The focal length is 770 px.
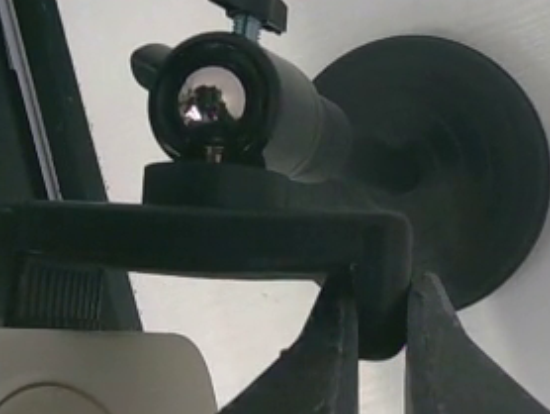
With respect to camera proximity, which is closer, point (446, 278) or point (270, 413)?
point (270, 413)

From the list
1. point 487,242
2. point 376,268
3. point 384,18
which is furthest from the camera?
point 384,18

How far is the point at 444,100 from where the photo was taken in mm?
296

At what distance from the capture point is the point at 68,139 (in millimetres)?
387

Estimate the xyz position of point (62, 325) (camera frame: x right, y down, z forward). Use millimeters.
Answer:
(-39, 22, 150)

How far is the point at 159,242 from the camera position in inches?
5.33

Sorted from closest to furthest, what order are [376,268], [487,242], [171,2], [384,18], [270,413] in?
[270,413] < [376,268] < [487,242] < [384,18] < [171,2]

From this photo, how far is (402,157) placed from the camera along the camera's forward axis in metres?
0.30

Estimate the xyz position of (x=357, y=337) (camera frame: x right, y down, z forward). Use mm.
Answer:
(12, 19, 113)

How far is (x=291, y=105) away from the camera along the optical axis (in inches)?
6.14

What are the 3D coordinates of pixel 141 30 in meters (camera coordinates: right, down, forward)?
(-0.061, -0.082, 0.370)

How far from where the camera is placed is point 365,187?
297mm

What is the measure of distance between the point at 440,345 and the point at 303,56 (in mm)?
247

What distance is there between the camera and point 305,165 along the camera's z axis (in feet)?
0.59

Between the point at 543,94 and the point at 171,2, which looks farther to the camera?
the point at 171,2

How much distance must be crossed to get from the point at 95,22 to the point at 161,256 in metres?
0.27

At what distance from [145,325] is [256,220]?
0.24 m

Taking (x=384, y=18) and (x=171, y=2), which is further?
(x=171, y=2)

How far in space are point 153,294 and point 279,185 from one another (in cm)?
22.4

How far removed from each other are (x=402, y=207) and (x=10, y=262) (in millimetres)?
185

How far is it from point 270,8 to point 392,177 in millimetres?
142

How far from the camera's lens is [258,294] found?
0.34 meters

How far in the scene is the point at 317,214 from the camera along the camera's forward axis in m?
0.13
